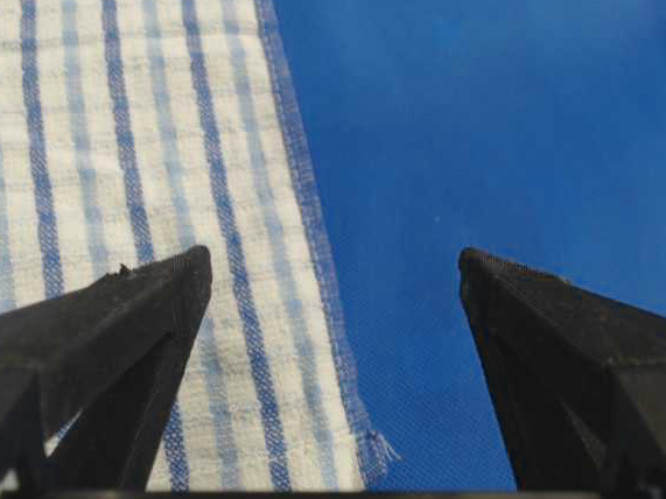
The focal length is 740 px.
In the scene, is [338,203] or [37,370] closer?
[37,370]

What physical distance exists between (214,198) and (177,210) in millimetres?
12

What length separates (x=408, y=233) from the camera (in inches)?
9.73

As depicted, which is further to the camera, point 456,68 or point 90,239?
point 456,68

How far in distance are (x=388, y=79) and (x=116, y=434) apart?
178 millimetres

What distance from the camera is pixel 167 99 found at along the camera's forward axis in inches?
9.74

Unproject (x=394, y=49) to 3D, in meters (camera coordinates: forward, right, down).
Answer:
(0.274, 0.023, -0.074)

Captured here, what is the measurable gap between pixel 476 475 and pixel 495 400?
88 mm

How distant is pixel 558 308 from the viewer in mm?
118

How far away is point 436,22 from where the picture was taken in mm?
282

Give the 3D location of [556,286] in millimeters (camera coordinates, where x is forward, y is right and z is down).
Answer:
(130, 39, 6)

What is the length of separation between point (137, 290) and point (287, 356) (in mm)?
102

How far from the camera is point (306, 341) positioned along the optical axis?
0.228m

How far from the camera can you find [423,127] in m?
0.264

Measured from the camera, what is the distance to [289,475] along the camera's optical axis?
0.213 meters

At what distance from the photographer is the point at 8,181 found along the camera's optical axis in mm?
230

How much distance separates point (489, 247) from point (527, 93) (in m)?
0.067

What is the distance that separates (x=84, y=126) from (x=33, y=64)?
0.028m

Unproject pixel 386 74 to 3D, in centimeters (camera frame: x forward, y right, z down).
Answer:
(26.9, 2.0, -6.4)

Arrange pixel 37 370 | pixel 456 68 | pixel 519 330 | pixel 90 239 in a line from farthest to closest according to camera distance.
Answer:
pixel 456 68
pixel 90 239
pixel 519 330
pixel 37 370

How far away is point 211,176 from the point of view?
243 millimetres

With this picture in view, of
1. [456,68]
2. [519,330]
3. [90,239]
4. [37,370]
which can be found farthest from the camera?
[456,68]

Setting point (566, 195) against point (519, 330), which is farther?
point (566, 195)
